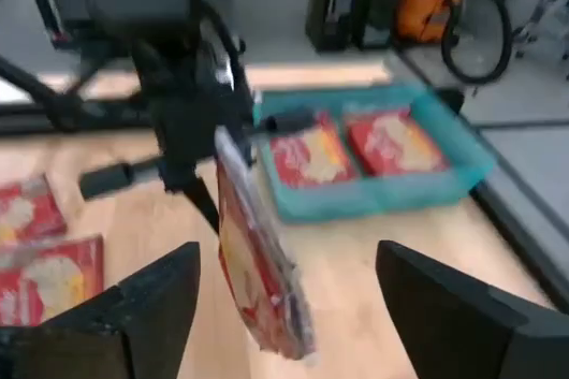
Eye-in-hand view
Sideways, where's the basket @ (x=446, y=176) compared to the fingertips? right 7.9 inches
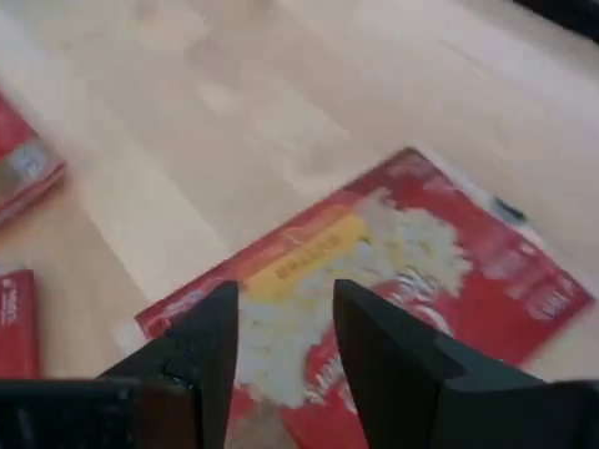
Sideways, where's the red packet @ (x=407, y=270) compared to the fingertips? right 2.3 inches
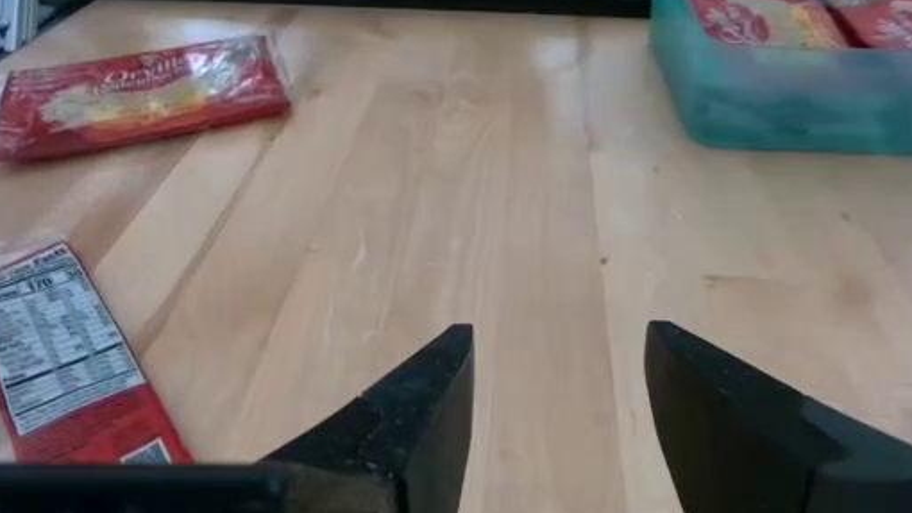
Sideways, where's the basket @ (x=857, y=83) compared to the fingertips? right 6.8 inches
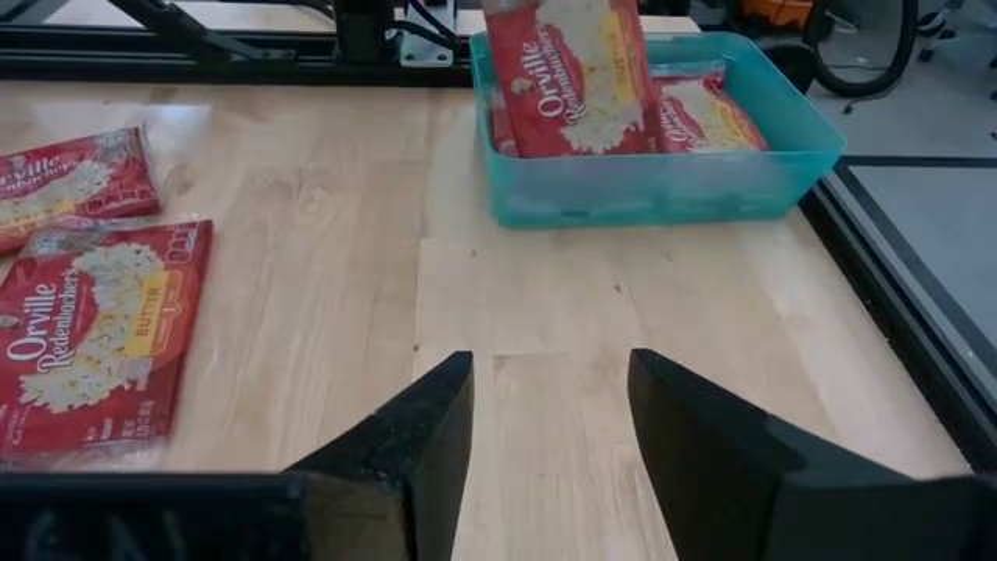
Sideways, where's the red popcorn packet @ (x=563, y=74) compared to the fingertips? right 1.3 inches
